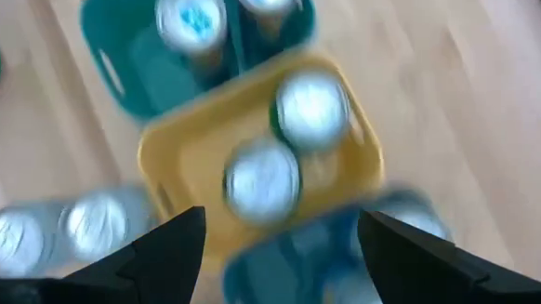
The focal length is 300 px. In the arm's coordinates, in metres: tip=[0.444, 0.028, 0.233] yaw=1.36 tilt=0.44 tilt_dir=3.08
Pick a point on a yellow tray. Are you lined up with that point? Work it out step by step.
Yellow tray: at (175, 157)
Where the gripper would land: (279, 202)
Offset right in the image ≈ -0.112 m
Offset up in the image ≈ 0.042 m
Image right, in the arm's axes = (cos(yaw), sin(yaw)) = (cos(1.36), sin(1.36)) = (0.209, 0.978)
Image up, in the arm's axes = (-sin(yaw), cos(yaw)) = (-0.978, 0.209)
Move = offset right × image right + offset up × image up = -0.112 × (0.209, 0.978) + 0.042 × (-0.978, 0.209) = (-0.064, -0.101) m
Goal = tip + move = (0.444, 0.028) + (-0.064, -0.101) = (0.380, -0.073) m
Length of the move = √((-0.064)² + (-0.101)²) = 0.120 m
Lined up (within 0.02 m)? 0.120 ≥ 0.02, so no
